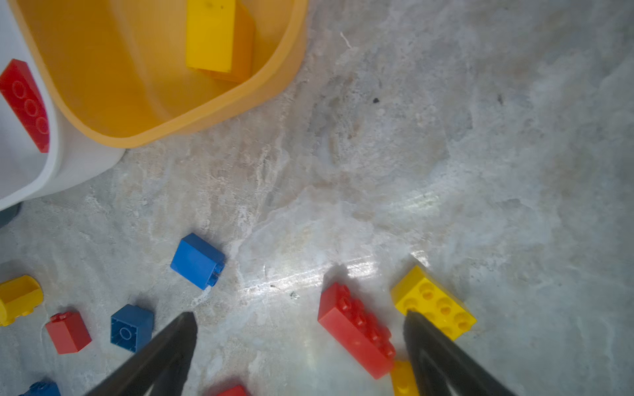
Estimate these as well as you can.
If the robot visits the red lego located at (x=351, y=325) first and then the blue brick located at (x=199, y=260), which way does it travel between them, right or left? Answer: left
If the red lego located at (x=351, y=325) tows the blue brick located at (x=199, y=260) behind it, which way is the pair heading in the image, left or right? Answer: right
